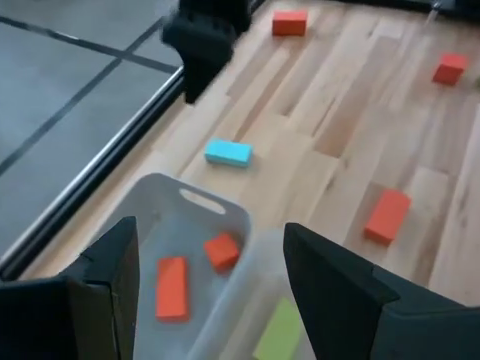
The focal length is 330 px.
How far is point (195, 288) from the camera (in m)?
0.36
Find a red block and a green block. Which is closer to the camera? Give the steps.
Red block: pixel (393, 206), depth ≈ 35.9 cm
Green block: pixel (281, 334), depth ≈ 29.2 cm
Depths: 29.2 < 35.9
Closer: green block
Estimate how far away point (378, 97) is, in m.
0.48
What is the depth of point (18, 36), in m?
2.56
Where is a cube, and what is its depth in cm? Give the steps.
Position in the image: (228, 153)
Endpoints: (206, 149), (250, 156)
Span in the image = √((250 - 206)² + (156 - 149)²) = 45 px
Actual span ≈ 6.1 cm
Depth = focal length · actual span / span in the image = 330 · 6.1 / 45 = 44.7 cm
